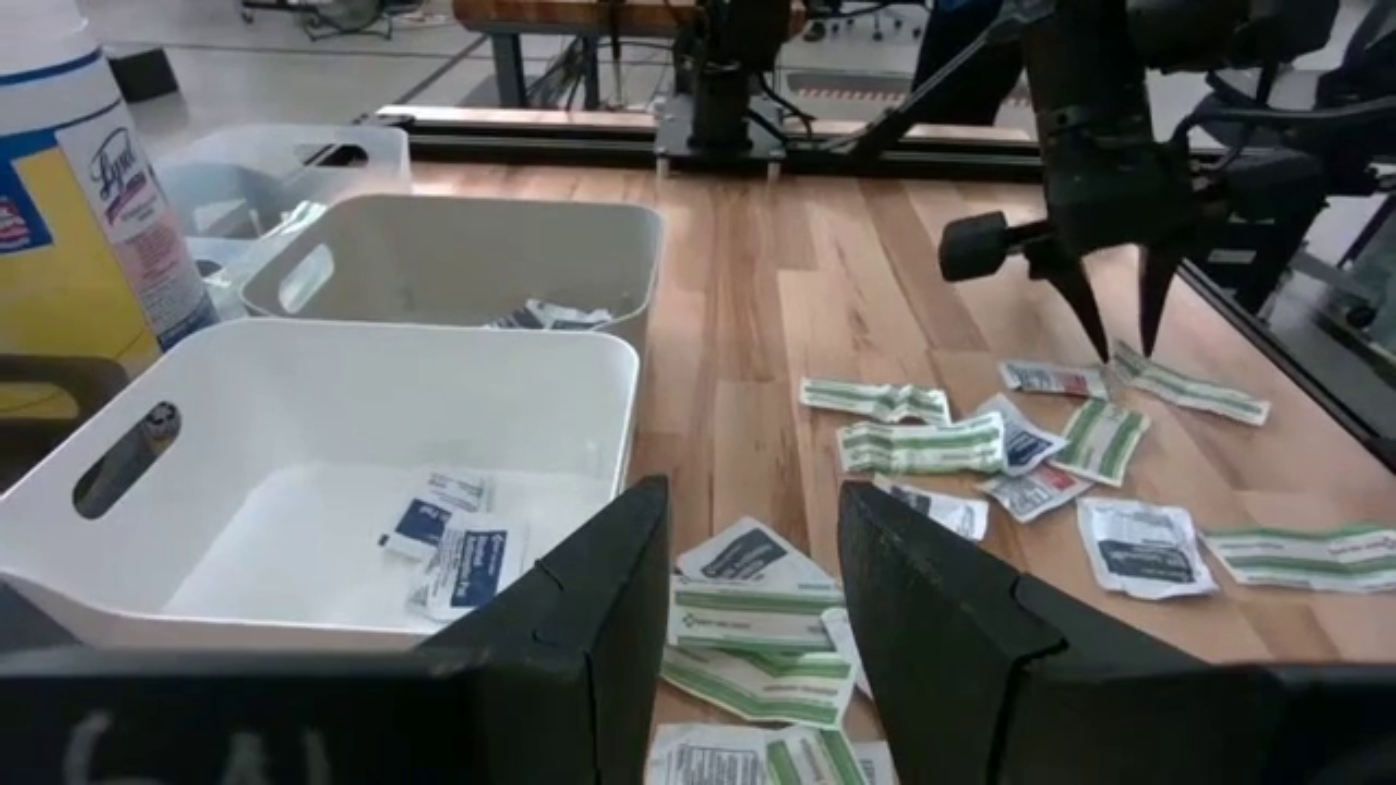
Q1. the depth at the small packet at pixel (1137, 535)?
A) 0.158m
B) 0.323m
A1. B

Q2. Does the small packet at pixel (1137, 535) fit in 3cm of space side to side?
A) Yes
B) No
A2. B

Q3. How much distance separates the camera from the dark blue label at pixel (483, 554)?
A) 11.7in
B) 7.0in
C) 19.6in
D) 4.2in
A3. A

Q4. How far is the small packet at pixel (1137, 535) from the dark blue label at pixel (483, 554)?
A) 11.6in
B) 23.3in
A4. A

